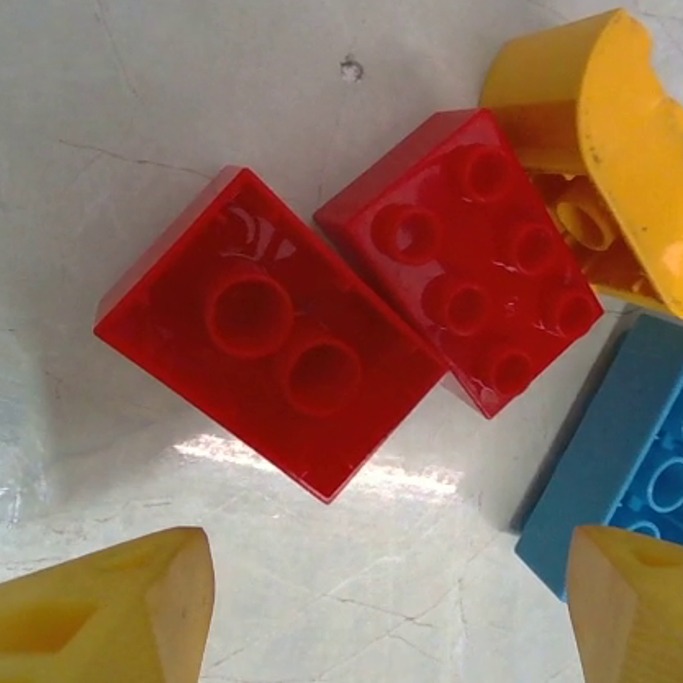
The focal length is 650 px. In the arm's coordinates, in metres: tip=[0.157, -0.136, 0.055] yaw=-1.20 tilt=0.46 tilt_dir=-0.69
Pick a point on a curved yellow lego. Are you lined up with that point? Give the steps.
Curved yellow lego: at (639, 171)
Spot straight below the gripper: (344, 501)
Offset right in the picture ≈ 0.048 m
Offset up in the picture ≈ 0.055 m
Picture right, in the arm's axes = (cos(yaw), sin(yaw)) = (cos(-1.20), sin(-1.20)) = (0.362, -0.932)
Picture up, in the arm's axes = (-sin(yaw), cos(yaw)) = (0.932, 0.362)
Move = offset right * picture right + offset up * picture up = 0.048 * (0.362, -0.932) + 0.055 * (0.932, 0.362) = (0.069, -0.025) m
Goal = tip + move = (0.157, -0.136) + (0.069, -0.025) = (0.226, -0.161) m
Length of the move = sqrt(0.069^2 + (-0.025)^2) = 0.073 m
Lined up (within 0.02 m)? 0.073 >= 0.02, so no
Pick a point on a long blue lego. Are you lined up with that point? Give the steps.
Long blue lego: at (655, 456)
Spot straight below the gripper: (344, 501)
Offset right in the picture ≈ 0.072 m
Offset up in the picture ≈ -0.005 m (measured parallel to the ground, though from here the point appears above the landing spot)
Picture right, in the arm's axes = (cos(yaw), sin(yaw)) = (cos(-1.20), sin(-1.20)) = (0.362, -0.932)
Picture up, in the arm's axes = (-sin(yaw), cos(yaw)) = (0.932, 0.362)
Move = offset right * picture right + offset up * picture up = 0.072 * (0.362, -0.932) + (-0.005) * (0.932, 0.362) = (0.021, -0.069) m
Goal = tip + move = (0.157, -0.136) + (0.021, -0.069) = (0.178, -0.205) m
Length of the move = sqrt(0.021^2 + (-0.069)^2) = 0.072 m
Lined up (within 0.02 m)? 0.072 >= 0.02, so no
